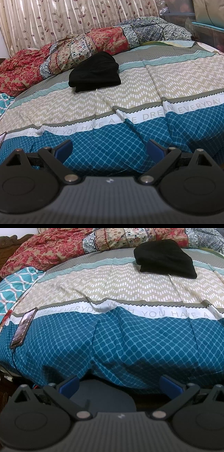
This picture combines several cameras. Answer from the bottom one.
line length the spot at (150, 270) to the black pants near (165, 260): 7.0 cm.
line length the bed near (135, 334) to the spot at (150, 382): 9.7 cm.
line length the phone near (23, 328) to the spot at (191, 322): 48.8 cm.
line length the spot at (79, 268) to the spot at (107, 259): 14.4 cm.
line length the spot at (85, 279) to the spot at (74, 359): 32.7 cm.
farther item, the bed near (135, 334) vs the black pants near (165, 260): The black pants.
